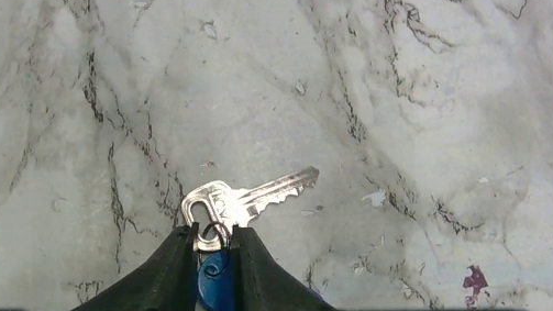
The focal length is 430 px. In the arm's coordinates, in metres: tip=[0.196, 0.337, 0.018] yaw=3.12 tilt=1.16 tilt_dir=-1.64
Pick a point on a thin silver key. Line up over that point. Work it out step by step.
Thin silver key: at (229, 206)
Where the gripper would land: (216, 241)
Gap right in the image ≈ 0.005 m
Gap up in the image ≈ 0.013 m
Image right, in the arm's axes = (cos(yaw), sin(yaw)) = (cos(3.12), sin(3.12)) = (-1.000, 0.022)
Image up, in the arm's axes = (-sin(yaw), cos(yaw)) = (-0.022, -1.000)
Move = gap right · image right + gap up · image up = 0.005 · (-1.000, 0.022) + 0.013 · (-0.022, -1.000) = (-0.005, -0.013) m
New position = tip + move = (0.196, 0.337) + (-0.005, -0.013) = (0.191, 0.324) m
Distance to move = √((-0.005)² + (-0.013)²) = 0.014 m
Lined up already (within 0.02 m)? 0.014 < 0.02, so yes
